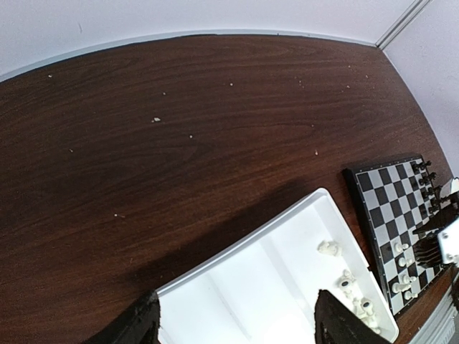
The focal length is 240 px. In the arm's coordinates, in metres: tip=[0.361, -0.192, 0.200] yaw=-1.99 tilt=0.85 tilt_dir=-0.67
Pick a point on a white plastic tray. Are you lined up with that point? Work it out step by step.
White plastic tray: pixel (252, 294)
Going straight down, the gripper lands at: (194, 284)
Offset right in the picture ≈ 0.072 m
Offset up in the picture ≈ -0.012 m
Picture right, in the arm's axes = (cos(yaw), sin(yaw)) = (cos(-1.99), sin(-1.99)) = (-0.407, -0.913)
Picture up, in the arm's axes = (-sin(yaw), cos(yaw)) = (0.913, -0.407)
Move = offset right × picture right + offset up × picture up = 0.072 × (-0.407, -0.913) + (-0.012) × (0.913, -0.407) = (-0.040, -0.061) m
Goal = tip + move = (0.361, -0.192) + (-0.040, -0.061) = (0.321, -0.253) m
Length of the move = √((-0.040)² + (-0.061)²) = 0.073 m
Lined up (within 0.02 m)? 0.073 ≥ 0.02, so no
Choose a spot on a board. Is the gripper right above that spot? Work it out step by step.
Board: pixel (391, 201)
Going straight down, the gripper lands at: (194, 284)
Offset right in the picture ≈ 0.335 m
Offset up in the picture ≈ 0.123 m
Picture right, in the arm's axes = (cos(yaw), sin(yaw)) = (cos(-1.99), sin(-1.99)) = (-0.407, -0.913)
Picture up, in the arm's axes = (-sin(yaw), cos(yaw)) = (0.913, -0.407)
Move = offset right × picture right + offset up × picture up = 0.335 × (-0.407, -0.913) + 0.123 × (0.913, -0.407) = (-0.024, -0.356) m
Goal = tip + move = (0.361, -0.192) + (-0.024, -0.356) = (0.337, -0.548) m
Length of the move = √((-0.024)² + (-0.356)²) = 0.357 m
Lined up (within 0.02 m)? 0.357 ≥ 0.02, so no
